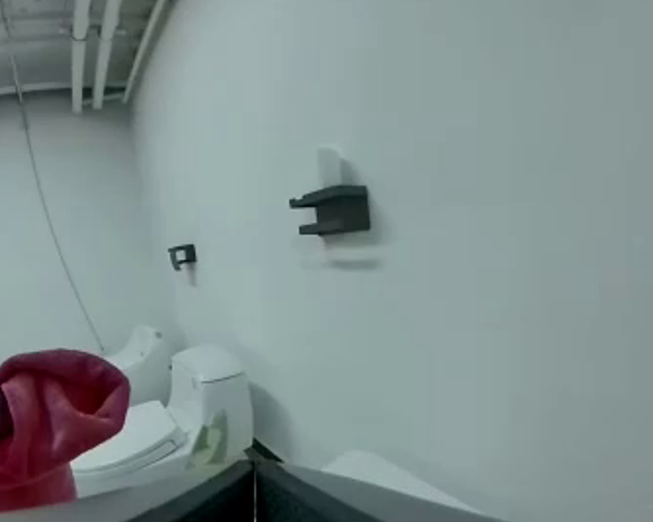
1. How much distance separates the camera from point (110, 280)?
201.0 centimeters
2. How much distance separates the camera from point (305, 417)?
92.5 centimeters
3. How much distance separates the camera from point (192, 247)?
147.1 centimeters
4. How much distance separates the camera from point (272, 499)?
7.7 centimeters
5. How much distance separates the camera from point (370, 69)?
61.9 centimeters
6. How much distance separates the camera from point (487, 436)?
50.0 centimeters
